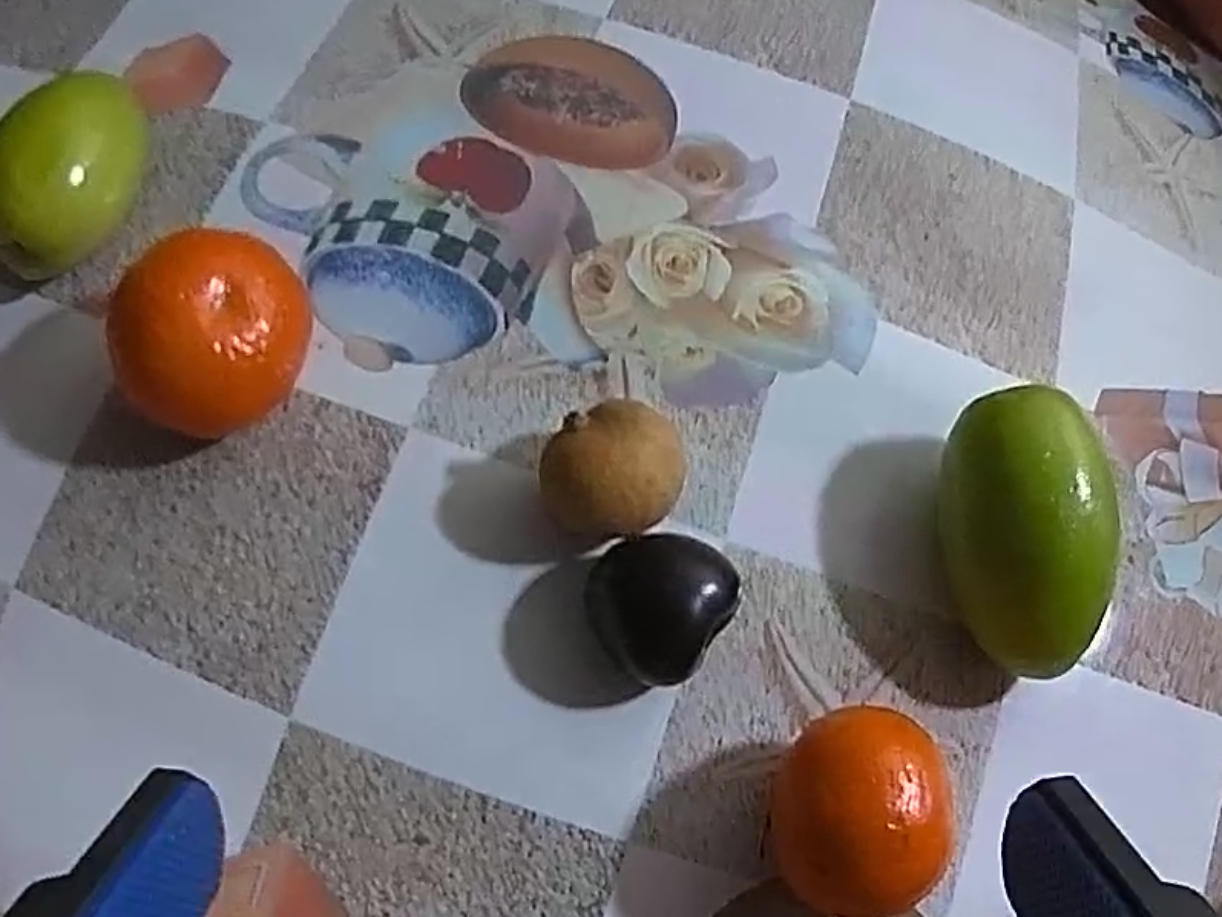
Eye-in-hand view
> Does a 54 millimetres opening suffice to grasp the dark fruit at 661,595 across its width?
yes
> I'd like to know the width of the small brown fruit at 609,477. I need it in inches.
1.0 inches
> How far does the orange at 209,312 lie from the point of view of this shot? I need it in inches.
6.1 inches
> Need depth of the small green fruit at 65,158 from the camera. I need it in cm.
16.3 centimetres
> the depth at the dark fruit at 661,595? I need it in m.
0.161 metres
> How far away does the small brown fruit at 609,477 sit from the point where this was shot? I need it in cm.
16.4 centimetres
